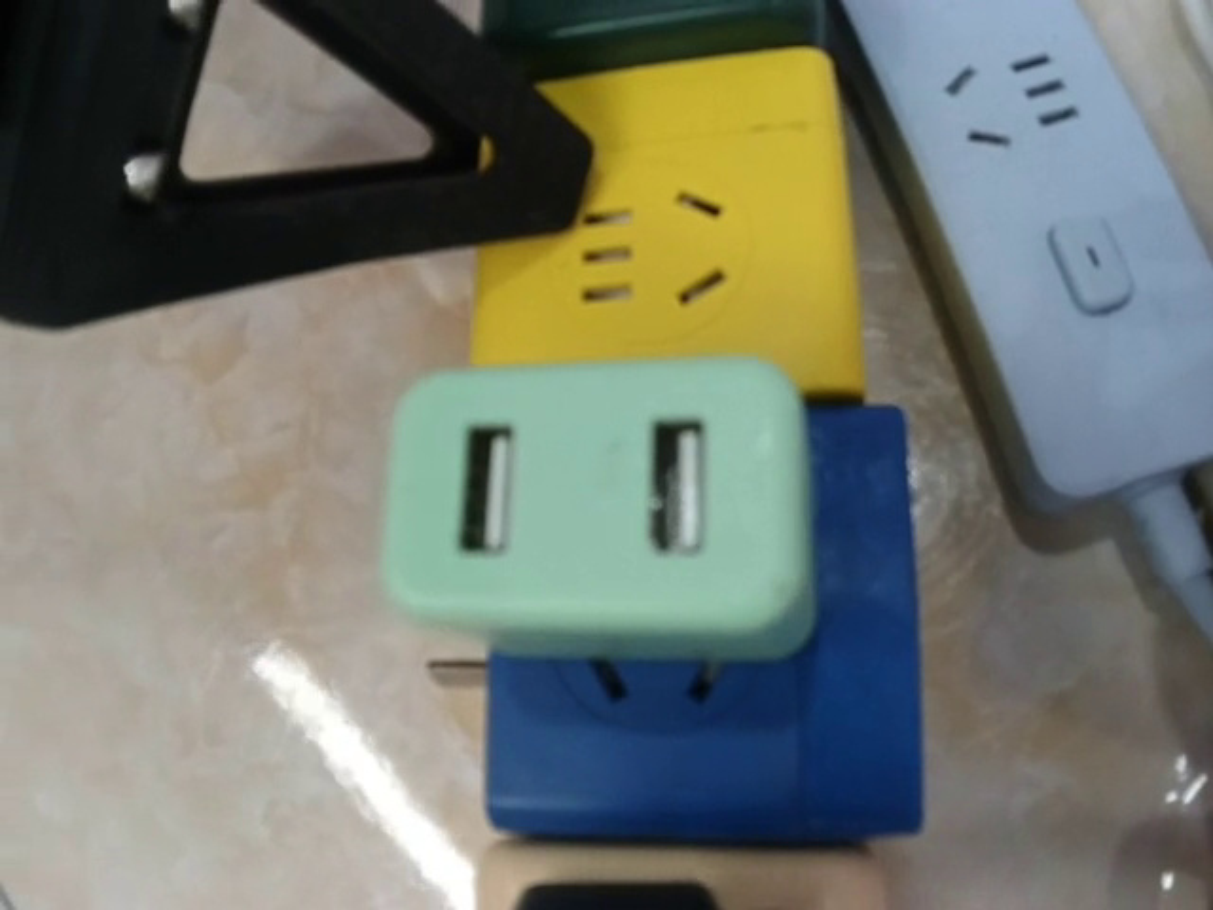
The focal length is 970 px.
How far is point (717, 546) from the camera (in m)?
0.084
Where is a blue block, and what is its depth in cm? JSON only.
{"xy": [853, 664], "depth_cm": 12.1}
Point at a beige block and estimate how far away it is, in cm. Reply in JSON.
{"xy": [683, 878], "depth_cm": 12.0}
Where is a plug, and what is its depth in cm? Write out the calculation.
Location: (597, 501)
Endpoints: (387, 509), (812, 509)
Size in pixels = 812 - 387 = 425 px
Real size: about 4.0 cm
Depth = focal length * real size / size in pixels = 970 * 4.0 / 425 = 9.1 cm
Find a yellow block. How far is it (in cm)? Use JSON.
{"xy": [759, 211], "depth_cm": 13.8}
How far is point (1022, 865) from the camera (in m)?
0.159
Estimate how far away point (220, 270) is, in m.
0.115
